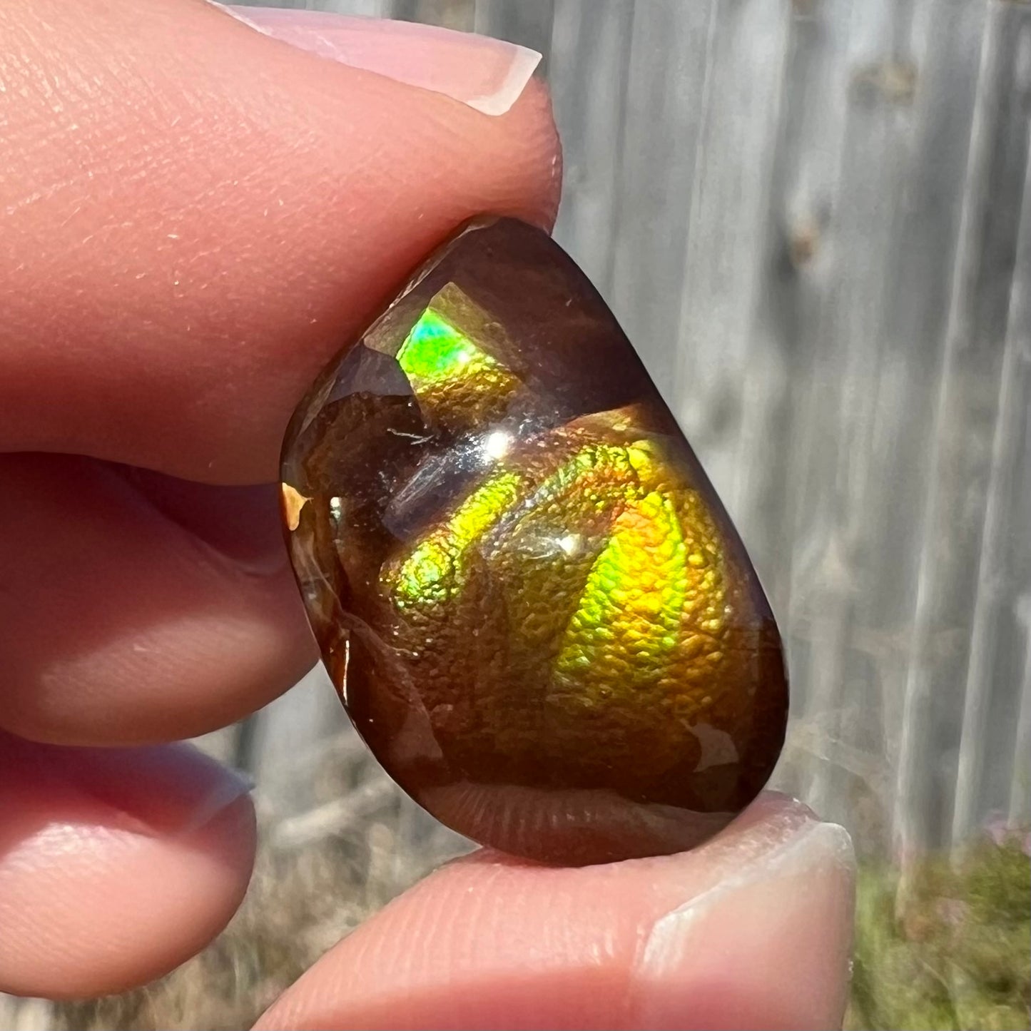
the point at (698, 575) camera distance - 2.4 inches
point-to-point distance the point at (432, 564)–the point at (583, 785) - 0.4 inches
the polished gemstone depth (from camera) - 2.3 inches
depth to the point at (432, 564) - 2.4 inches
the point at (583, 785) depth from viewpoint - 2.4 inches
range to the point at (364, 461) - 2.4 inches
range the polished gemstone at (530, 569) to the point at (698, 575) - 0.2 inches
